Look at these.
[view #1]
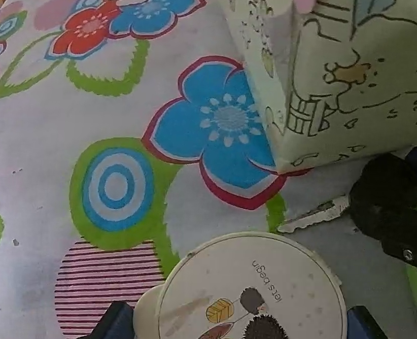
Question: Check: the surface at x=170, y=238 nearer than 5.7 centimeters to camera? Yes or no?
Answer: no

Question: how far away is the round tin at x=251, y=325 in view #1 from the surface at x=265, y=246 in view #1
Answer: Approximately 3.1 centimeters.

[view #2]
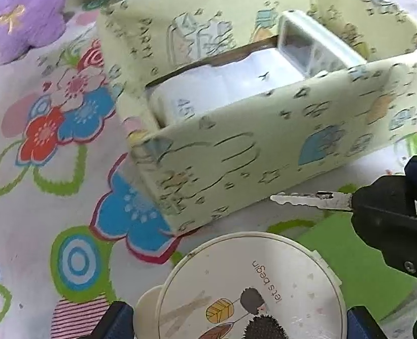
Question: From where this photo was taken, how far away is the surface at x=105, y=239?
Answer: Depth: 21.3 centimeters.

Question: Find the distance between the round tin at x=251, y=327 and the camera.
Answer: It's 10.4 centimeters away.

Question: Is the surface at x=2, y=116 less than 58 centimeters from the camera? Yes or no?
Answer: yes

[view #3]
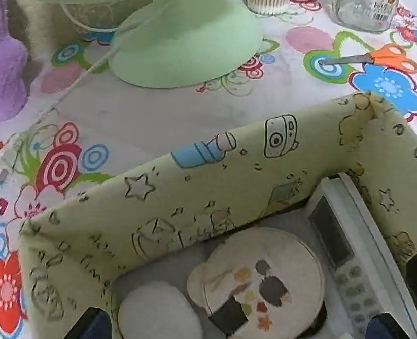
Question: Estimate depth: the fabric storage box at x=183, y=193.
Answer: Close to 14.6 centimeters.

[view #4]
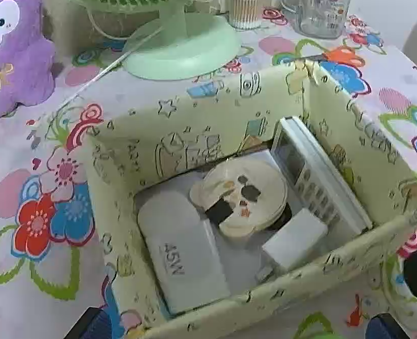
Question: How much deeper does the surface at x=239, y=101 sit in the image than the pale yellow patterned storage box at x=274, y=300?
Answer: Roughly 9.7 centimeters.

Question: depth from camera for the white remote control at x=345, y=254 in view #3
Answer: That's 16.2 centimeters.

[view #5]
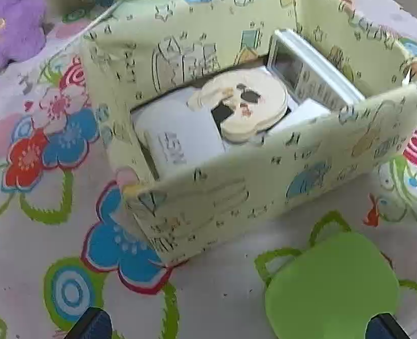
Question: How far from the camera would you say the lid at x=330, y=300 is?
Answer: Depth: 17.8 centimeters.

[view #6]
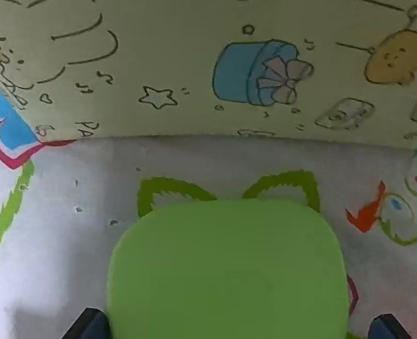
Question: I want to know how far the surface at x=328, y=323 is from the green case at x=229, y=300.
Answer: Just about 4.0 centimeters.

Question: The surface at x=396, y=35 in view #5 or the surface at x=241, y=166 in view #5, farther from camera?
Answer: The more distant is the surface at x=396, y=35 in view #5.

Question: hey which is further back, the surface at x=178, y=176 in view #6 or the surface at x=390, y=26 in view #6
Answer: My answer is the surface at x=178, y=176 in view #6.

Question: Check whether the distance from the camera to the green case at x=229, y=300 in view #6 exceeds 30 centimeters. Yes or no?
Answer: no

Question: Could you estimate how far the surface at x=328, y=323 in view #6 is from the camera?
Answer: That's 10.1 centimeters.

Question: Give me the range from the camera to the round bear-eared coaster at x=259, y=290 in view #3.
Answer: Maybe 17.3 centimeters.

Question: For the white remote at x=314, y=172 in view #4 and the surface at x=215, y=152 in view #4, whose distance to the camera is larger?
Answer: The surface at x=215, y=152 in view #4.

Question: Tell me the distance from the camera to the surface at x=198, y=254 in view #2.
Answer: The depth is 12.0 centimeters.

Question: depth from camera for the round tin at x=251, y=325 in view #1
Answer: It's about 10.4 centimeters away.

